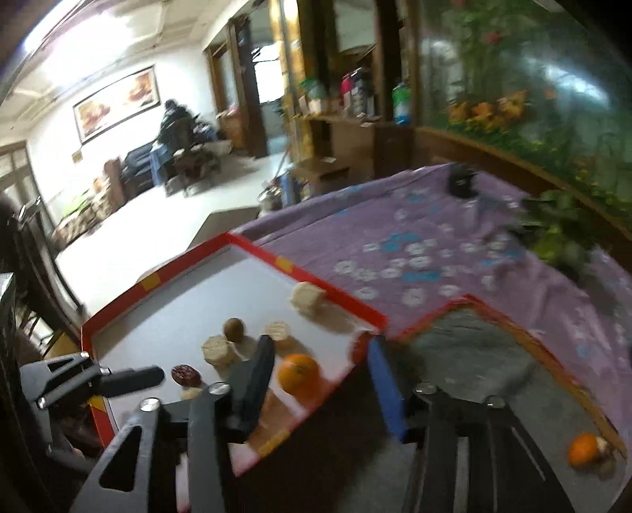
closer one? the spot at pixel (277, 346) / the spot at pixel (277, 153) the spot at pixel (277, 346)
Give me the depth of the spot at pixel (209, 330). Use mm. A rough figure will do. 226 millimeters
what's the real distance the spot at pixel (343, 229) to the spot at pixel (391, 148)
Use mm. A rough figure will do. 1254 millimeters
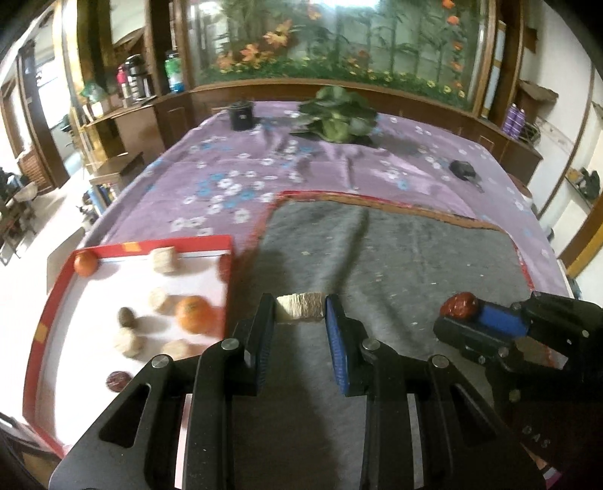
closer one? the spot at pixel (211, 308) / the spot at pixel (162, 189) the spot at pixel (211, 308)
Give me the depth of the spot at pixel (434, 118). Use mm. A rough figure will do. 1063 millimeters
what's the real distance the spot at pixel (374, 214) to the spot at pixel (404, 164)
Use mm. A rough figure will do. 166 millimeters
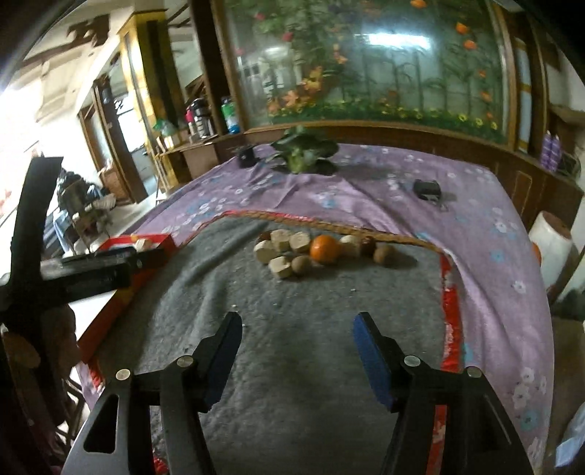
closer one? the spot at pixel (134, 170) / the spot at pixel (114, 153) the spot at pixel (114, 153)
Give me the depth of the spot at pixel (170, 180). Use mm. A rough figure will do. 2011 millimeters
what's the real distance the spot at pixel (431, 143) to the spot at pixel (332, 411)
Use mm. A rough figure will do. 1352 millimeters
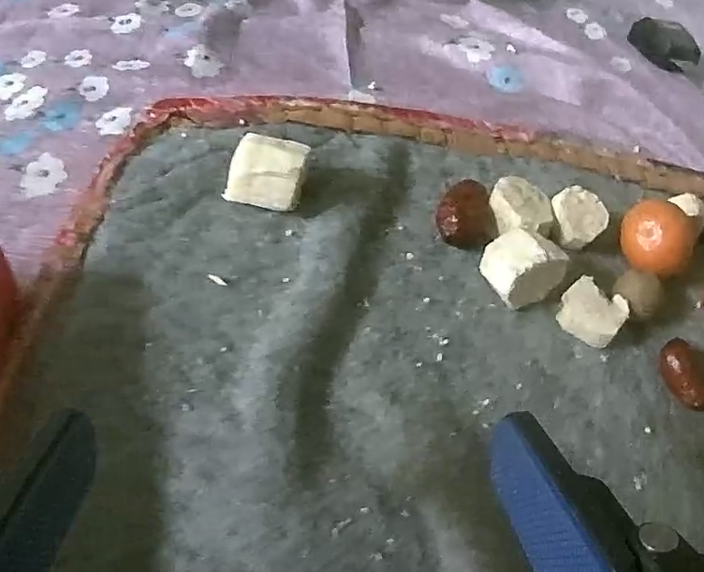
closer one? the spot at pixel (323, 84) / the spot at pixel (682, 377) the spot at pixel (682, 377)
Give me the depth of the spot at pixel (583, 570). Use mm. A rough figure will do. 74 millimeters
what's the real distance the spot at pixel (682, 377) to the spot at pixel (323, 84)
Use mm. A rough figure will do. 217 millimeters
